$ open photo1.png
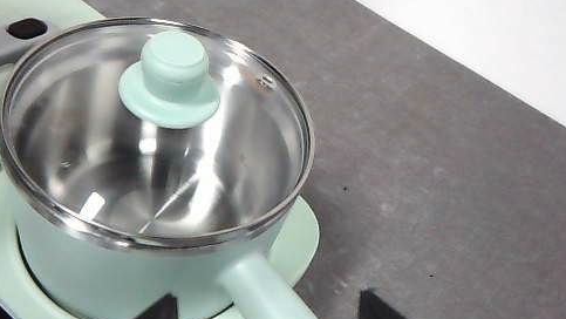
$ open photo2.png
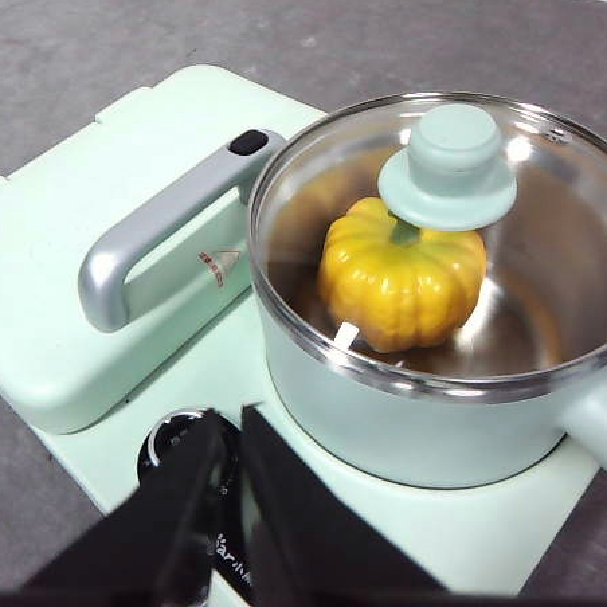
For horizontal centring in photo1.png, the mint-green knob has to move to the right.
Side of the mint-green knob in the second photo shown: right.
